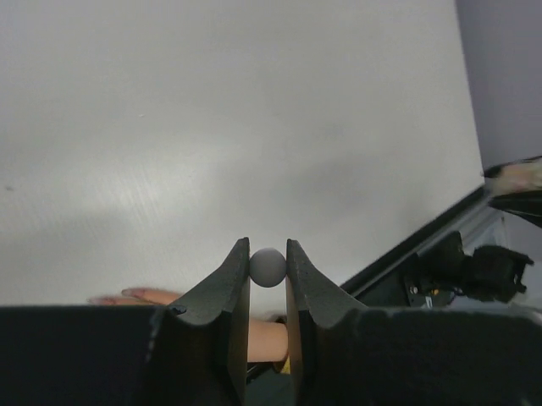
Please report the distance between the lens and the small round grey brush cap at (268,266).
1) 0.207 m
2) 0.123 m
2
Give the 3D distance separating the small round grey brush cap at (268,266) and pixel (291,261).
0.013 m
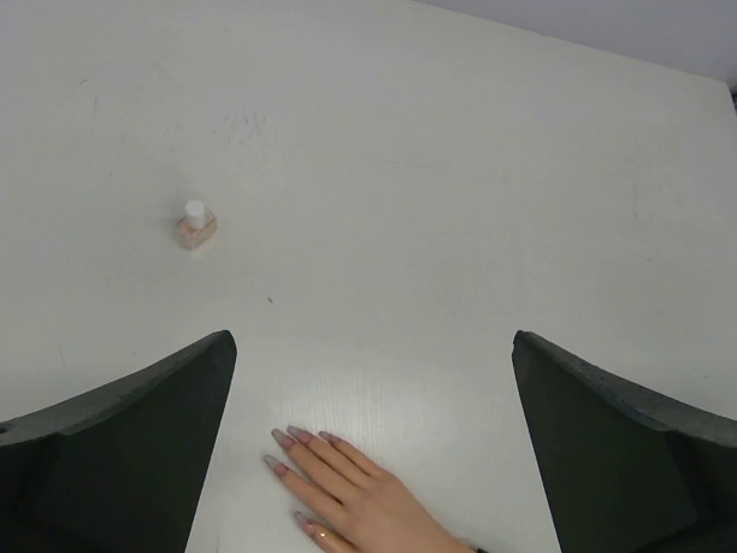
Please report the distance between the lens and the small bottle at (196,225).
1) 0.099 m
2) 0.268 m
3) 0.163 m
4) 0.443 m
4
Give the 3D distance separating pixel (302,127) and pixel (140,357).
1) 0.297 m
2) 0.886 m
3) 0.172 m
4) 0.513 m
1
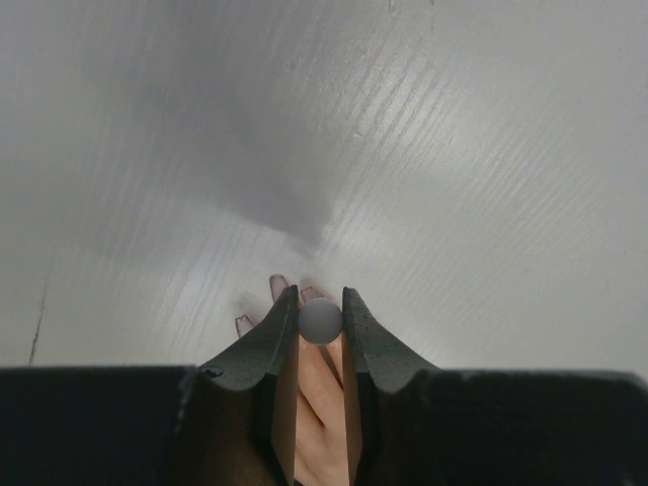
Please report the distance between the lens and pixel (581,77).
1) 0.141 m
2) 0.076 m
3) 0.264 m
1
Give the 3D distance separating pixel (581,77) and the pale round knob at (321,321).
1) 0.127 m
2) 0.072 m
1
